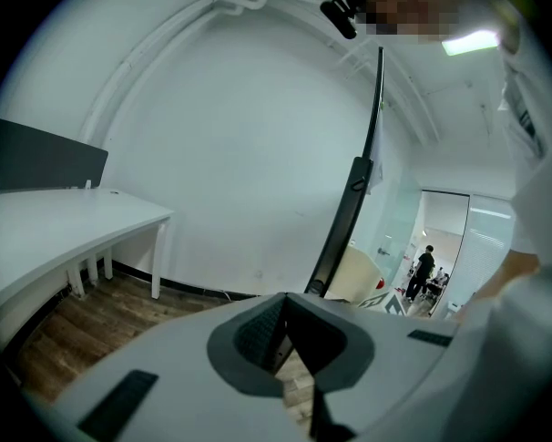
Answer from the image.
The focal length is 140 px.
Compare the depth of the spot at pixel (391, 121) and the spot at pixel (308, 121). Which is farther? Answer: The spot at pixel (391, 121).
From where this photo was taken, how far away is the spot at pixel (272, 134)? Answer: 1.10 m.
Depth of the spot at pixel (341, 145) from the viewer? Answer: 1.31 m.
